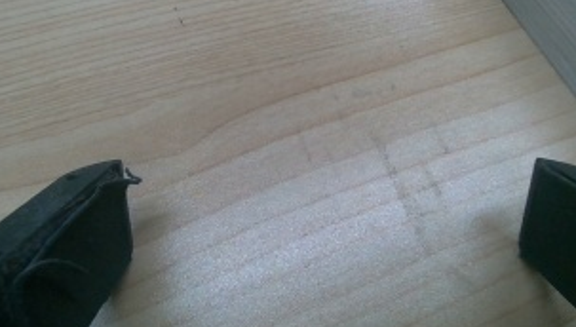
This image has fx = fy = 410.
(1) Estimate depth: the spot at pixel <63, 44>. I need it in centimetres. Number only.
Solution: 12.2
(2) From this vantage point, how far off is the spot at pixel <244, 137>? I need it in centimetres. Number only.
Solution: 11.0
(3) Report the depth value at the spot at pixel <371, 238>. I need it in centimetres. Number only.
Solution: 9.9
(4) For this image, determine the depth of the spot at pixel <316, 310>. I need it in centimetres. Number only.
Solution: 9.2
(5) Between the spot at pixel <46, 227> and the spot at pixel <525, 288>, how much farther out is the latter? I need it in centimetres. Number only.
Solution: 3.1
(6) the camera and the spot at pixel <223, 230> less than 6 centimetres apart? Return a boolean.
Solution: false
